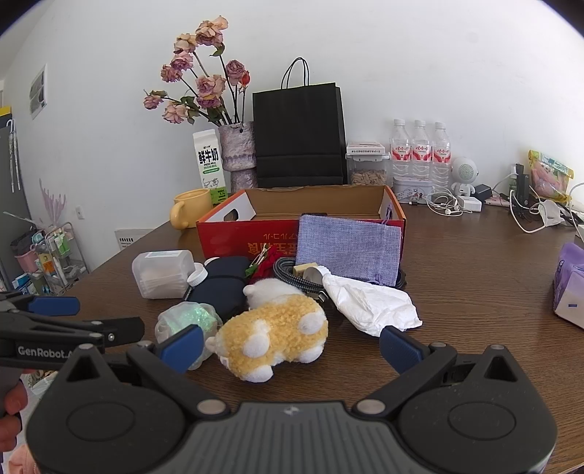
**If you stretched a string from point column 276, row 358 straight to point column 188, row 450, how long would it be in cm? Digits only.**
18.2

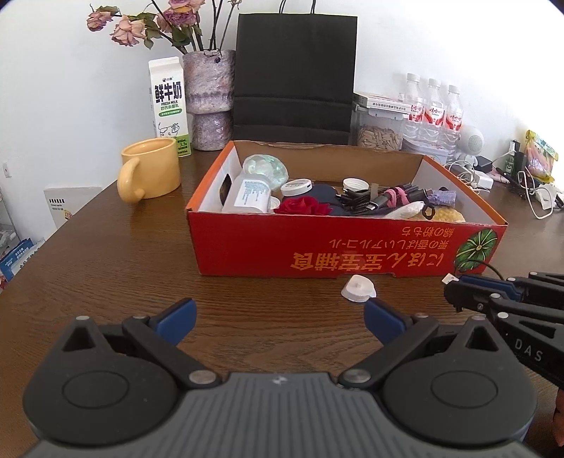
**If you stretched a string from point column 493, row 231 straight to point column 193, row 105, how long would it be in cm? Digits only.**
58.7

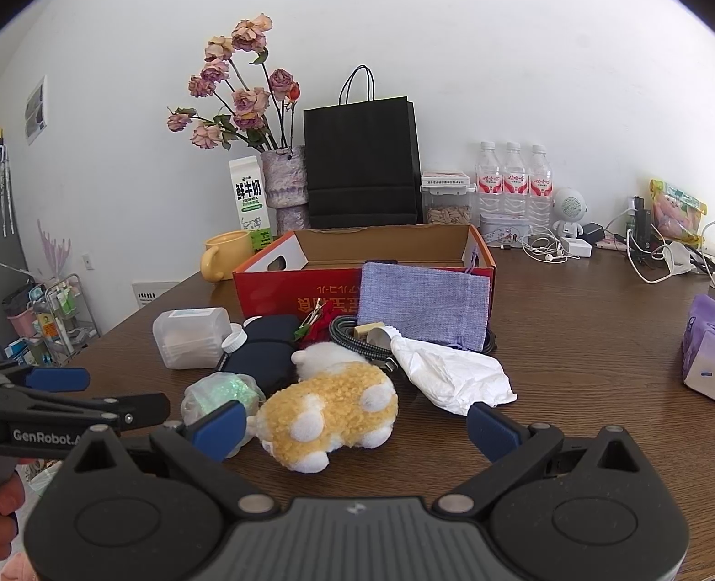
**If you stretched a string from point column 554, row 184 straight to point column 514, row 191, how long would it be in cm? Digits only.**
12.5

